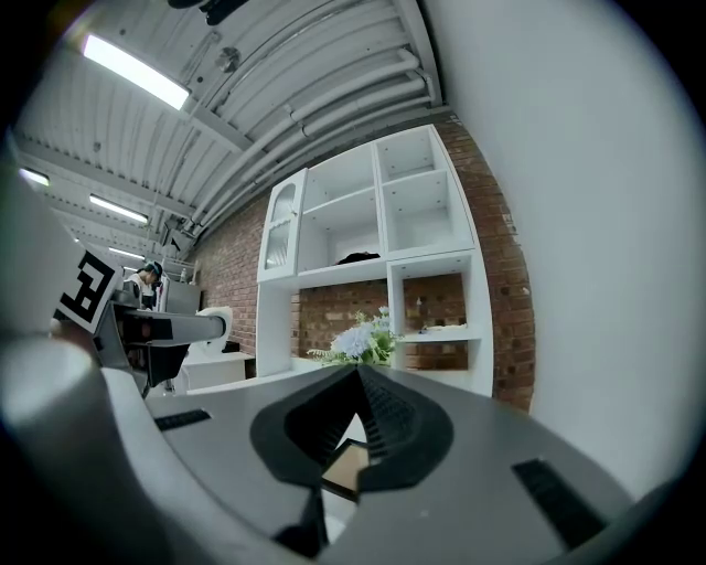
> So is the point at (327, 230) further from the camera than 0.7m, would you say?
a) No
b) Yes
b)
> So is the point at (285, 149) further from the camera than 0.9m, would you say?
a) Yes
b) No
a)
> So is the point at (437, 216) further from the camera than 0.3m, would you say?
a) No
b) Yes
b)
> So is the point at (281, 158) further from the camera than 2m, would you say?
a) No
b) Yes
a)
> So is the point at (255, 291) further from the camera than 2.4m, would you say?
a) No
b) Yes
a)
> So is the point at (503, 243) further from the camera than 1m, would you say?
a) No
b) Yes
a)
